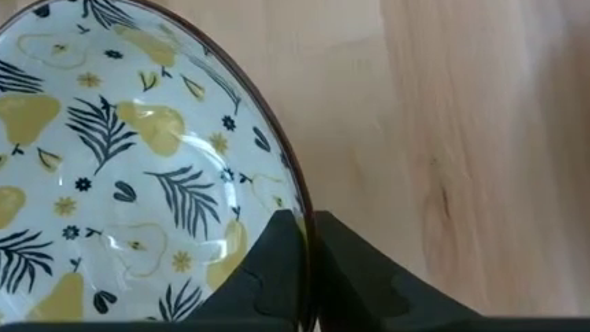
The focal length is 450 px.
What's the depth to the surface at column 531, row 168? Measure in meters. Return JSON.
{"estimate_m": 0.151}
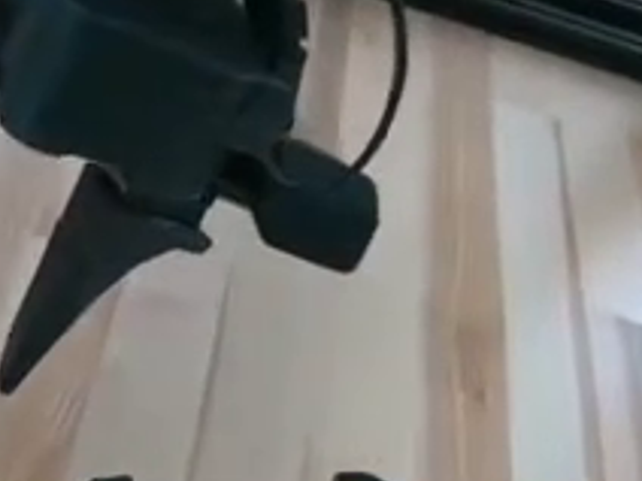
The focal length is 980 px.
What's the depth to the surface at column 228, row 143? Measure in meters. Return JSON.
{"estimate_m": 0.220}
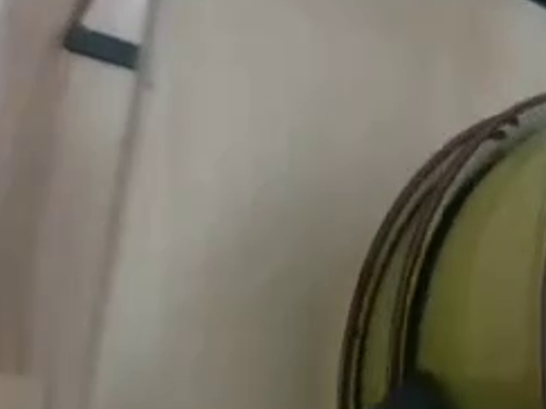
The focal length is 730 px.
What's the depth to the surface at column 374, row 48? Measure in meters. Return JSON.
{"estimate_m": 0.202}
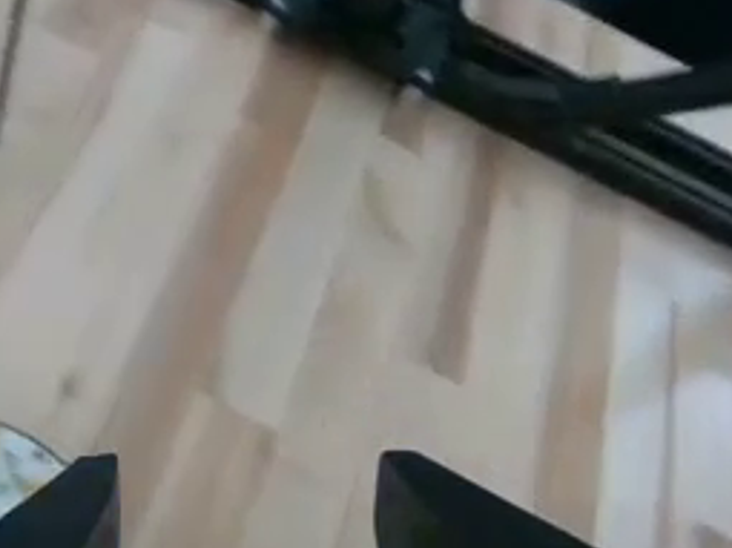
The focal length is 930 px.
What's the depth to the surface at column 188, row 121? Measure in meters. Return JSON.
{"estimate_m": 0.560}
